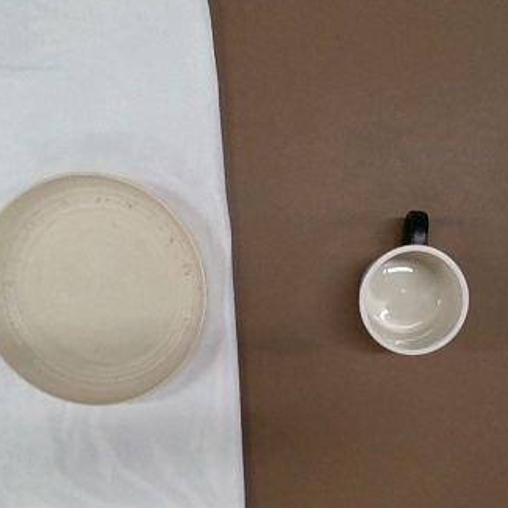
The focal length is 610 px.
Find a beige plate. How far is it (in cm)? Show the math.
Pixel: (91, 272)
Edges: (42, 387), (141, 189)
Apparent size = √((141 − 42)² + (387 − 189)²) = 221 px
Actual size ≈ 22.1 cm
Distance from the camera = focal length × actual size ÷ apparent size = 610 × 22.1 ÷ 221 = 61.0 cm
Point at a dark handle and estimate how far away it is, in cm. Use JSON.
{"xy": [418, 224], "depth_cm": 55.6}
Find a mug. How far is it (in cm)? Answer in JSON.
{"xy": [414, 288], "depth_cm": 60.4}
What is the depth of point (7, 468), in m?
0.64
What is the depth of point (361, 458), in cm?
64.0
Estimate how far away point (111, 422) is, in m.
0.63
